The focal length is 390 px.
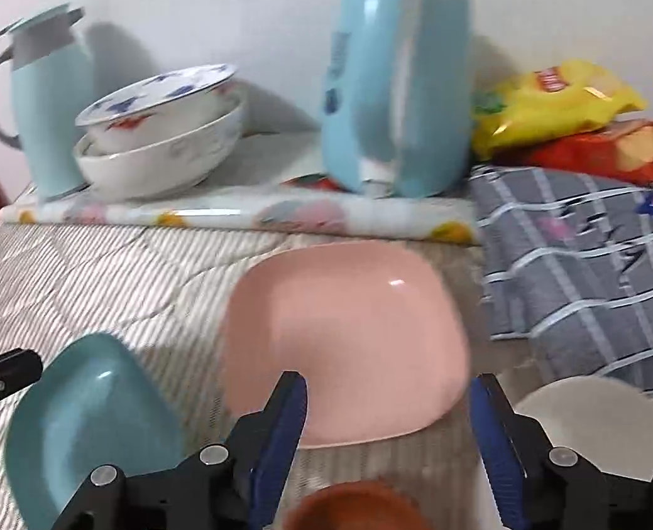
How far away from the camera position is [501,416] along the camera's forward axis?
0.083 meters

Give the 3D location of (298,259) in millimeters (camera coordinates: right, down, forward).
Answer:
(-20, -4, 277)

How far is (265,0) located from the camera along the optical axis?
363 mm

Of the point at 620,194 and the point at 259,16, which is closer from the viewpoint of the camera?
the point at 620,194

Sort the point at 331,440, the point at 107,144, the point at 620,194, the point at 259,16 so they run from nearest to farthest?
1. the point at 331,440
2. the point at 620,194
3. the point at 107,144
4. the point at 259,16

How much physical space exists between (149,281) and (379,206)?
0.202 metres

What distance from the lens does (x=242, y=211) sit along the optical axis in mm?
321

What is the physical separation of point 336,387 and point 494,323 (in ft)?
0.371

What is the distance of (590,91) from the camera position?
0.275 meters

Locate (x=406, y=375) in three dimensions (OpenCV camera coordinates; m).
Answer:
(0.049, 0.069, 0.231)

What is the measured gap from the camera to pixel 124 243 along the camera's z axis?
1.127 feet

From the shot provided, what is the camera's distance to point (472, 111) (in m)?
0.323

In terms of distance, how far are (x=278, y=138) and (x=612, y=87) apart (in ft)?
1.232

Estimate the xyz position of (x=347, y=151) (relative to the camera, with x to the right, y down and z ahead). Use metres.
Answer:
(0.016, -0.097, 0.321)

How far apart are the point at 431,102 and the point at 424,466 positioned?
259 millimetres

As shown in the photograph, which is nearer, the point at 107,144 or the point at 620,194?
the point at 620,194

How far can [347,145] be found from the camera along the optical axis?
0.317m

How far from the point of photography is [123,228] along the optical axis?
359mm

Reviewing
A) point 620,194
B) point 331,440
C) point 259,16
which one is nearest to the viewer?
point 331,440

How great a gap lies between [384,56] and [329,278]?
16.0 centimetres

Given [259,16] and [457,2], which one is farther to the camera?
[259,16]

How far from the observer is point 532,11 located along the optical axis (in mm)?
316

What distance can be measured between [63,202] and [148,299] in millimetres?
214
